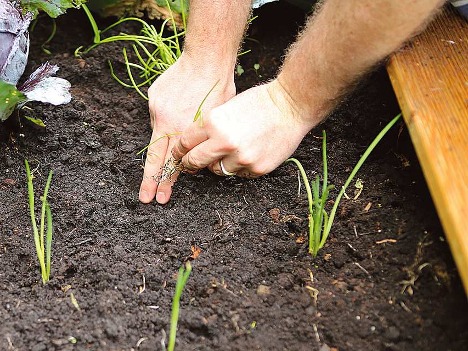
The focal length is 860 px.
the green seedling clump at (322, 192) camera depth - 971 millimeters
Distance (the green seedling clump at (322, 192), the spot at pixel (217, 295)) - 175 millimeters
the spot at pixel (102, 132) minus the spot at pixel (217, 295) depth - 190 millimeters
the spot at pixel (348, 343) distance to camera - 870 millimeters
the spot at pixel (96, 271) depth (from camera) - 951 millimeters
